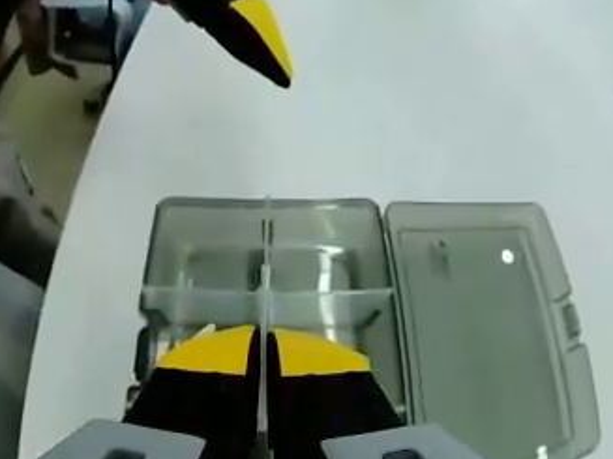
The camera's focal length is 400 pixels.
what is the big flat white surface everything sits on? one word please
table
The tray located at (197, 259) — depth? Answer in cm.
22.6
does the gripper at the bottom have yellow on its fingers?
yes, its black fingers have yellow tips.
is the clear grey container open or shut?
it's open, with its lid laid out to the right.
